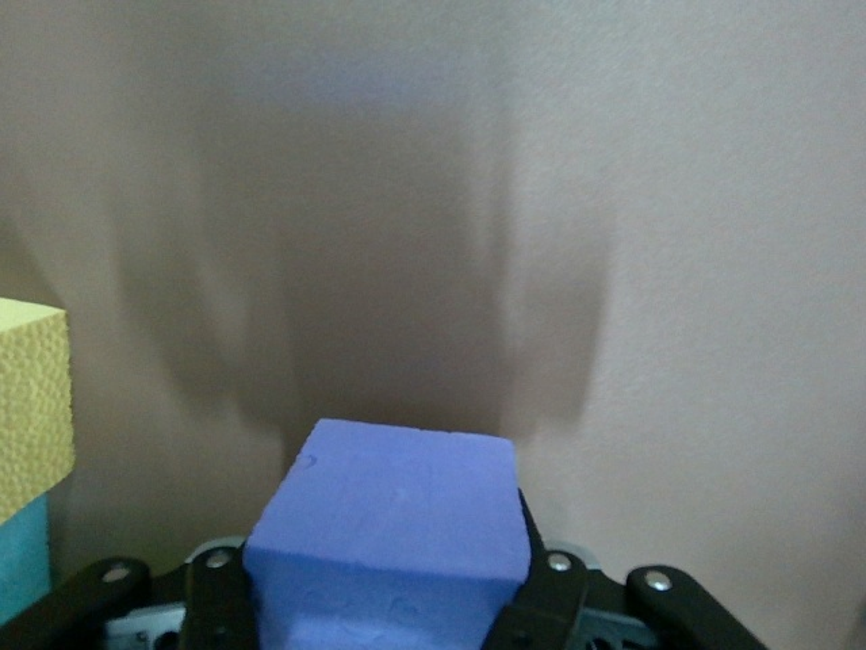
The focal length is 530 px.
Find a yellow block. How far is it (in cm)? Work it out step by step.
Location: (37, 457)
Edge pixels: (37, 305), (37, 496)
Apparent size = 496 − 305 = 191 px
Physical size ≈ 6.1 cm
Distance from the camera = focal length × physical size ÷ apparent size = 530 × 6.1 ÷ 191 = 16.9 cm
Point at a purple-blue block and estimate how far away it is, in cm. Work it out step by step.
Location: (389, 542)
Edge pixels: (252, 534), (525, 534)
Apparent size = 525 − 252 = 273 px
Physical size ≈ 5.8 cm
Distance from the camera = focal length × physical size ÷ apparent size = 530 × 5.8 ÷ 273 = 11.3 cm
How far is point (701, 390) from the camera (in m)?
0.160
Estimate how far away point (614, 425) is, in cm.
16.5
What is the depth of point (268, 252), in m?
0.156
